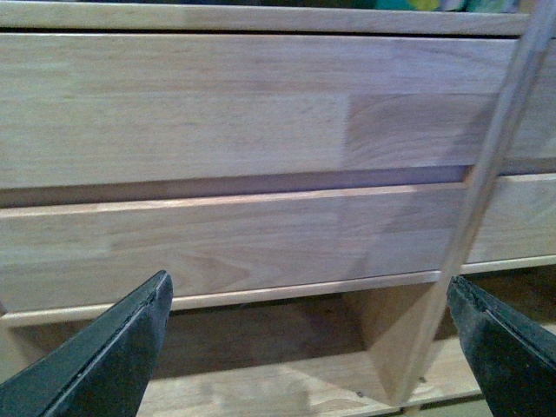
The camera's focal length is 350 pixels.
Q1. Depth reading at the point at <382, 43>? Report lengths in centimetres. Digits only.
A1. 30.7

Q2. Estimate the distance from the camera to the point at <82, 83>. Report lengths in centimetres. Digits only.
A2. 28.5

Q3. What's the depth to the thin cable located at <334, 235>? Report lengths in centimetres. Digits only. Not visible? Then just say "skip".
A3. skip

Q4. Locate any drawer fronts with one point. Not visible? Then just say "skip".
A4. <217, 114>

